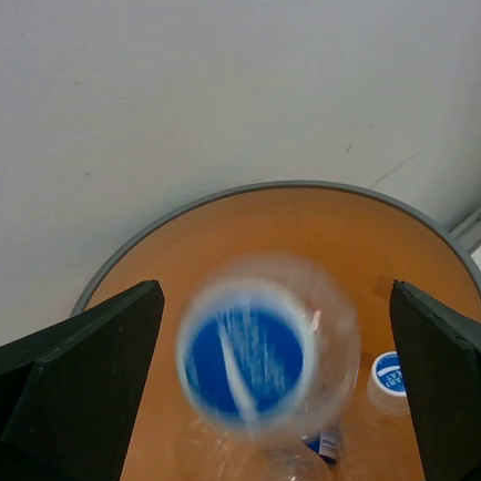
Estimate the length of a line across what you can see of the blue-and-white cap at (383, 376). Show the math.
Real size ≈ 3.2 cm
Endpoints: (379, 356), (391, 414)
Size in the image = √((391 - 379)² + (414 - 356)²) = 59 px
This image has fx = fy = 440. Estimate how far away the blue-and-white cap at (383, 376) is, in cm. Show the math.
Distance = focal length × real size / size in the image = 440 × 3.2 / 59 = 23.9 cm
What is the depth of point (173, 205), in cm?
32.7
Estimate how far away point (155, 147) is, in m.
0.299
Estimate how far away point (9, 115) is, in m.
0.235
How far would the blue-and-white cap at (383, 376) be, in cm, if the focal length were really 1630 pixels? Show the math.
Distance = focal length × real size / size in the image = 1630 × 3.2 / 59 = 88.4 cm
